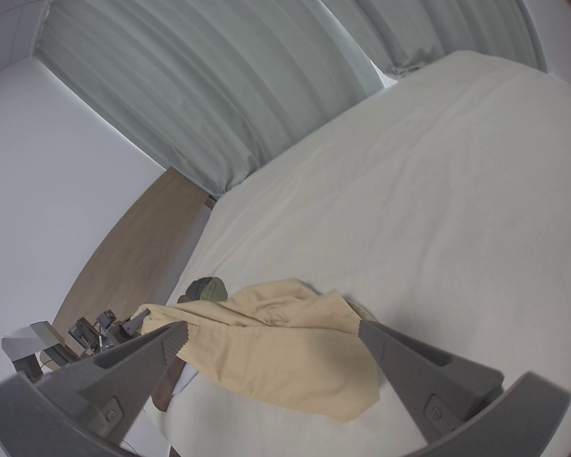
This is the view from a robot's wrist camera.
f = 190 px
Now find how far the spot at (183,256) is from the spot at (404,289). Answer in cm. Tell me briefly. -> About 119.4 cm, straight-line.
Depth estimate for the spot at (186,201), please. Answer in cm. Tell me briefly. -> 125.4 cm or so.
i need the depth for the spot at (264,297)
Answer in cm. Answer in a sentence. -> I'd estimate 33.2 cm.
